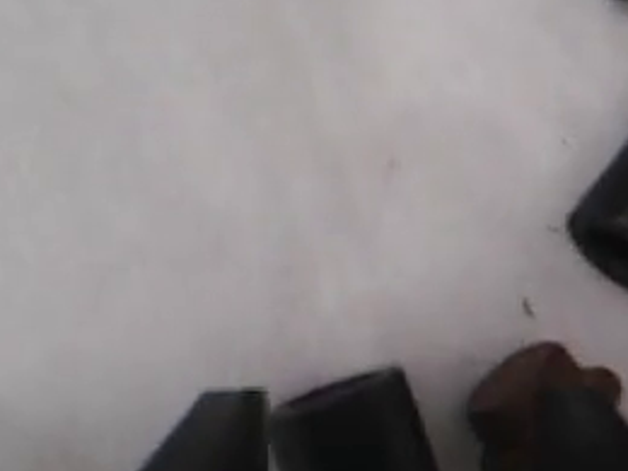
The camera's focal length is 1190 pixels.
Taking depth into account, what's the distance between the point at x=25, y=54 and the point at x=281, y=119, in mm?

Approximately 32 mm.

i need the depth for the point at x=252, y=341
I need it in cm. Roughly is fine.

The point at x=252, y=341 sits about 15 cm away.

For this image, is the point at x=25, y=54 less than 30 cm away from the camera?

yes

